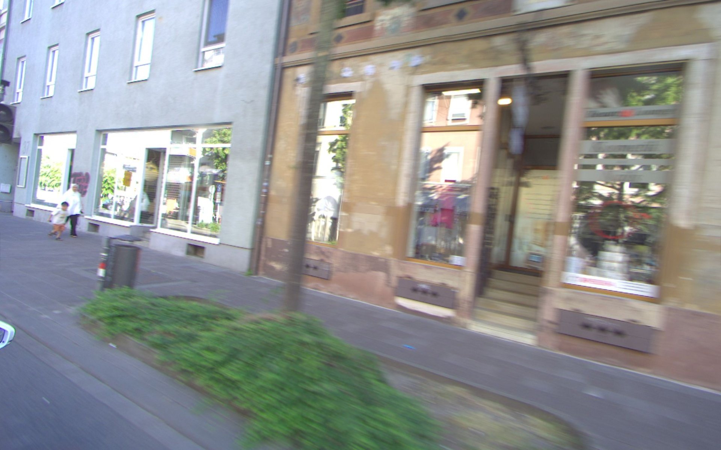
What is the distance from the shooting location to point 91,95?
12.4m

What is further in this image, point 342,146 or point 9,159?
point 9,159

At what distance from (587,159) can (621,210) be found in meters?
5.64

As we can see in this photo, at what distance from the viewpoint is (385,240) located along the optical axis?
656cm

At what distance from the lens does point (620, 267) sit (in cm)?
514

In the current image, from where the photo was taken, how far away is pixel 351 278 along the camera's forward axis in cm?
689

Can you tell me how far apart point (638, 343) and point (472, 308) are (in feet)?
6.76

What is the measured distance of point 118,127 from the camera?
11.3 m

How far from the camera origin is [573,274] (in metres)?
5.25

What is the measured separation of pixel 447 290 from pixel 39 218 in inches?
631

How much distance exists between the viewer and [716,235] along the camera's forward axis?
4355mm

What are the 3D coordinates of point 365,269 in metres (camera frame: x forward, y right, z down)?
(6.71, 0.07, 0.60)

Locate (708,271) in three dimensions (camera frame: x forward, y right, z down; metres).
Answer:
(4.35, 4.07, 0.41)

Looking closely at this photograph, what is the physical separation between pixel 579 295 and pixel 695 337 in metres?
1.23

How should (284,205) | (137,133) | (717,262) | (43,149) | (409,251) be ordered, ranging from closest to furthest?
(717,262), (409,251), (284,205), (137,133), (43,149)

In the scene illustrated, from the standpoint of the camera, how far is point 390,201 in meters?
6.56

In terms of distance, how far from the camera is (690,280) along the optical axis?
14.6 feet

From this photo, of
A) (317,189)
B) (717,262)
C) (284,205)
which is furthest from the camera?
(284,205)

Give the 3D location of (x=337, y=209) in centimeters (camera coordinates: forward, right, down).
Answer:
(774, -51, -51)

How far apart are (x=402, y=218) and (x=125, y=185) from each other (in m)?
12.2

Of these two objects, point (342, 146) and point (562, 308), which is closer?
point (562, 308)

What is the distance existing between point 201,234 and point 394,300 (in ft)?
22.5
